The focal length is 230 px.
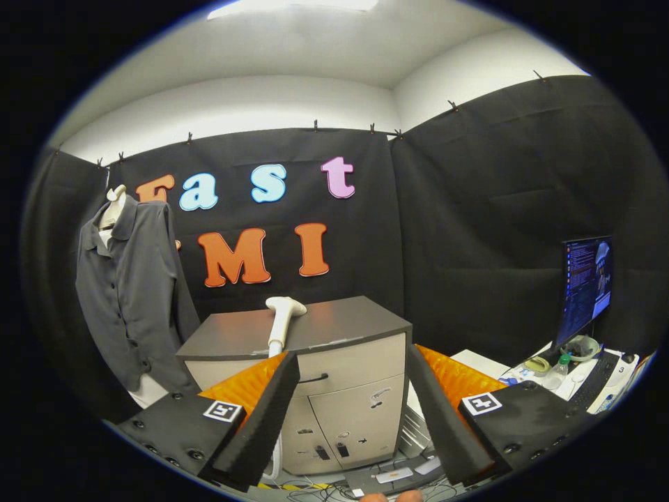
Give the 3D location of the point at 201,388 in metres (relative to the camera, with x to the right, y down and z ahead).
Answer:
(-0.332, 0.371, 0.380)

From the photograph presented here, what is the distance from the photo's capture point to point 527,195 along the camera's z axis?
0.711 m

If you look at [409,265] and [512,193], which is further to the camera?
[409,265]

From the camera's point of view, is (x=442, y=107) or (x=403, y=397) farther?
(x=442, y=107)

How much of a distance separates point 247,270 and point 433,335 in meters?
1.204

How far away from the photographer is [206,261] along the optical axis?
3.781ft

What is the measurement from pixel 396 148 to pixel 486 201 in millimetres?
808

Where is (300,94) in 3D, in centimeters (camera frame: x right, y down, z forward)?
(-29.3, -141.7, 137.7)

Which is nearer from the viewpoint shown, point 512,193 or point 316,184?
point 512,193

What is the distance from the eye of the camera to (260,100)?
1.291 metres

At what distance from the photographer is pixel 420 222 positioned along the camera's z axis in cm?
129.6

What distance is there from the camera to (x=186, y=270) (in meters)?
1.115

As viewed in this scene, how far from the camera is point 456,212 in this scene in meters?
1.089

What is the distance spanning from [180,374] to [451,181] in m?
1.523

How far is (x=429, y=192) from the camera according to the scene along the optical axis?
1227 millimetres

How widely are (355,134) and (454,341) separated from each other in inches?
65.27

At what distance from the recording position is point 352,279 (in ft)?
4.577
